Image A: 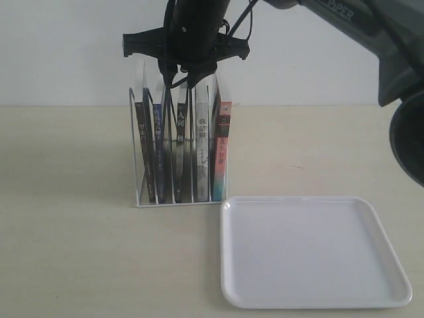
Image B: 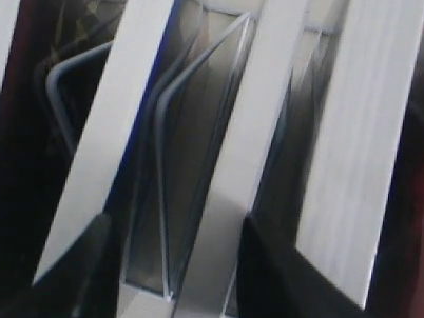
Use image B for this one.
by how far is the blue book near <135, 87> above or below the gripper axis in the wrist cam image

3.0 cm up

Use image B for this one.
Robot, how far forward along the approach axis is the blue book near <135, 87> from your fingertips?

3.0 cm

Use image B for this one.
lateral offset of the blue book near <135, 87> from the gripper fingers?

1.2 cm to the left

